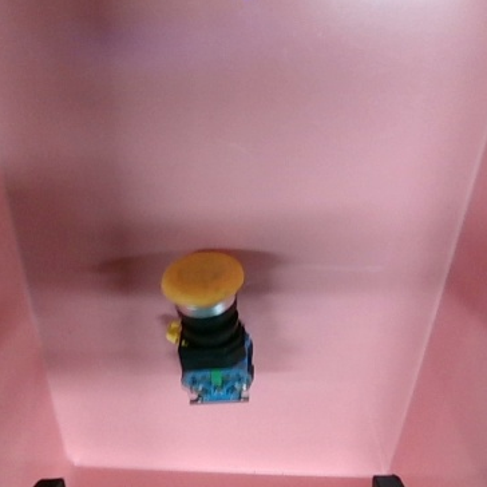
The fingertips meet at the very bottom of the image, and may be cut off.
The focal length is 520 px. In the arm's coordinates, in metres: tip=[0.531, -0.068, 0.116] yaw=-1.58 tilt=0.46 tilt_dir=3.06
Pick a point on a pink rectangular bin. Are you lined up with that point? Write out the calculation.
Pink rectangular bin: pixel (428, 157)
Spot straight below the gripper: (235, 311)
Gap right in the picture ≈ 0.086 m
Gap up in the picture ≈ 0.065 m
Picture right, in the arm's axes = (cos(yaw), sin(yaw)) = (cos(-1.58), sin(-1.58)) = (-0.009, -1.000)
Picture up, in the arm's axes = (-sin(yaw), cos(yaw)) = (1.000, -0.009)
Move = gap right × picture right + gap up × picture up = 0.086 × (-0.009, -1.000) + 0.065 × (1.000, -0.009) = (0.064, -0.087) m
Goal = tip + move = (0.531, -0.068) + (0.064, -0.087) = (0.595, -0.155) m
Distance to move = √(0.064² + (-0.087)²) = 0.108 m
Lined up (within 0.02 m)? 0.108 ≥ 0.02, so no
